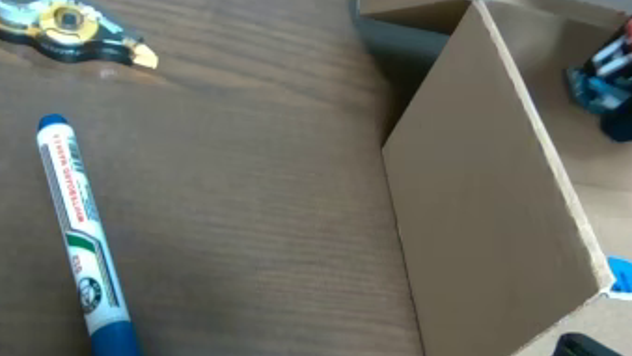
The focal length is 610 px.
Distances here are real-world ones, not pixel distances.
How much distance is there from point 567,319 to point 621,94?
0.094m

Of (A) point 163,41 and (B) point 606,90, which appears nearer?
(B) point 606,90

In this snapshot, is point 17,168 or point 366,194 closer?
point 17,168

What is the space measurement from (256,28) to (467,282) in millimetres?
198

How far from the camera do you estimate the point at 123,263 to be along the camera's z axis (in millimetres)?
235

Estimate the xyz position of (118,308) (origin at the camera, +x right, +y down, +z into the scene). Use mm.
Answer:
(-70, 46, 208)

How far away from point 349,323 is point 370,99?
0.466 ft

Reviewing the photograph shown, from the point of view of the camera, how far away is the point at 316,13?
15.16 inches

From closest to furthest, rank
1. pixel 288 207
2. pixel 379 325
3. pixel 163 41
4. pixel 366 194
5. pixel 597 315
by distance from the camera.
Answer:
pixel 597 315 < pixel 379 325 < pixel 288 207 < pixel 366 194 < pixel 163 41

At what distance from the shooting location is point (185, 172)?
273 mm

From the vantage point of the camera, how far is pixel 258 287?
249 mm

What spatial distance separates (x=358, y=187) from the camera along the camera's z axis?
0.304 meters

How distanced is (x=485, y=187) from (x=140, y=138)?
0.500ft

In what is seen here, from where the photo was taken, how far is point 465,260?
23.8 cm

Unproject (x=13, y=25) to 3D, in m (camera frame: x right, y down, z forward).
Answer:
(-0.149, -0.075, 0.282)

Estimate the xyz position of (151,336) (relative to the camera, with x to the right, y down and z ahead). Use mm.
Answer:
(-61, 58, 221)

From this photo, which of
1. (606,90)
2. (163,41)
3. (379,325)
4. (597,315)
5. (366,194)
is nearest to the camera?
(597,315)

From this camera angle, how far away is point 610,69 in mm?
232

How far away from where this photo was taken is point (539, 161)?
0.204 meters

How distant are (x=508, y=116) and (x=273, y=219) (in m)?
0.109

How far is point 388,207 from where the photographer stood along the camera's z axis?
30.2 centimetres

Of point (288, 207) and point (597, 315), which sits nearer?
point (597, 315)

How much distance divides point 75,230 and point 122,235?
2.5 centimetres
